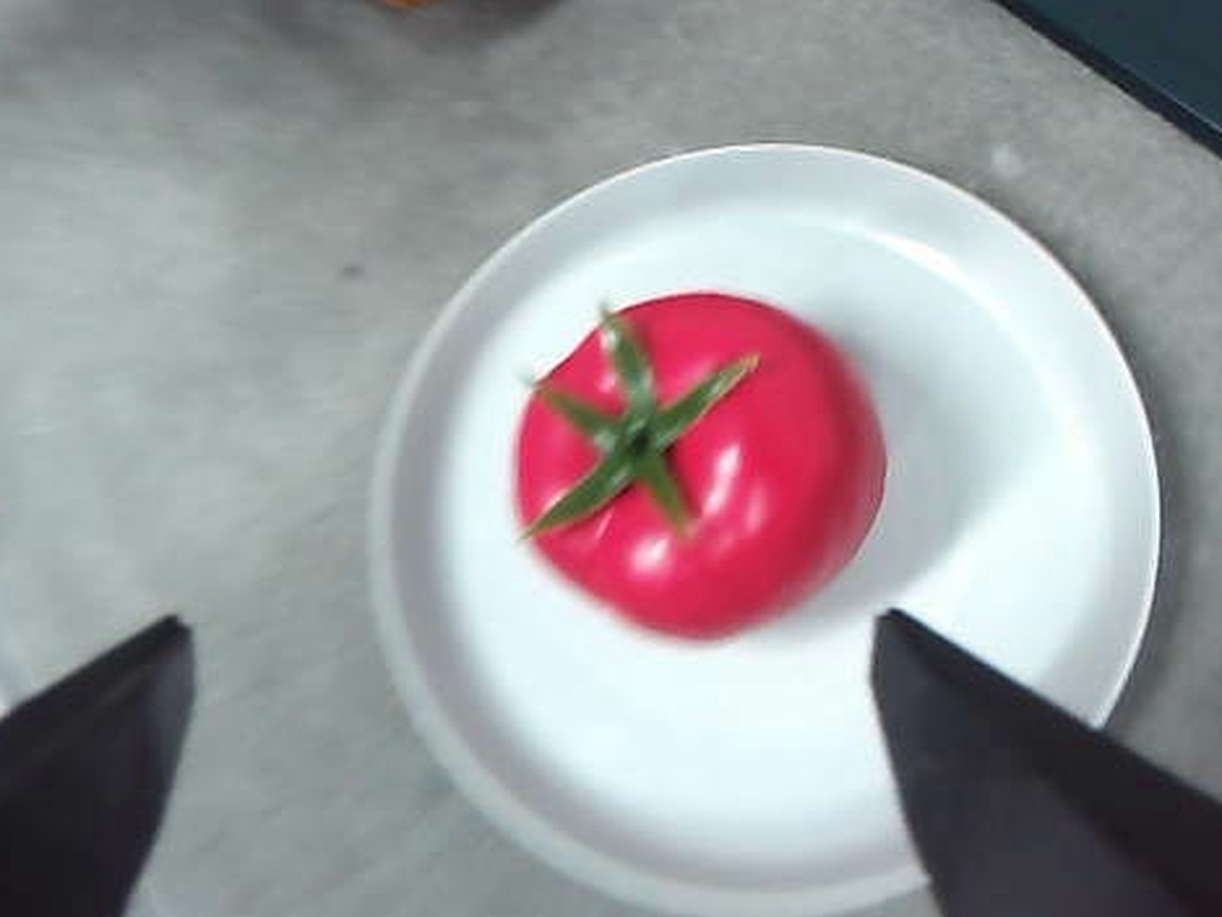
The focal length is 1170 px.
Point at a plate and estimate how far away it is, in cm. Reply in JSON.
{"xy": [1033, 527], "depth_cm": 27.4}
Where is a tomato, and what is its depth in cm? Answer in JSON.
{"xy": [699, 459], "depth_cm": 24.3}
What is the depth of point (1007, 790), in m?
0.093
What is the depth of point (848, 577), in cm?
28.4
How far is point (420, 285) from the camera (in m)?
0.352
